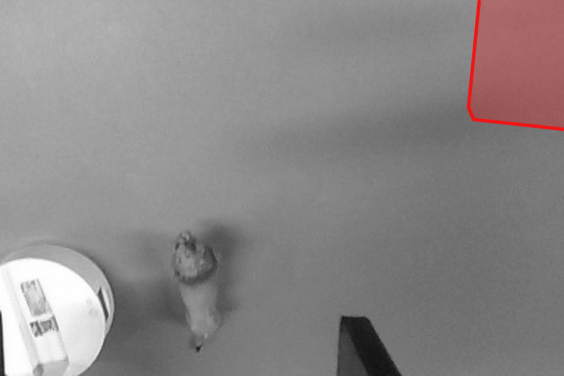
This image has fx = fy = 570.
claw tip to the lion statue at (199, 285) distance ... 28 centimetres
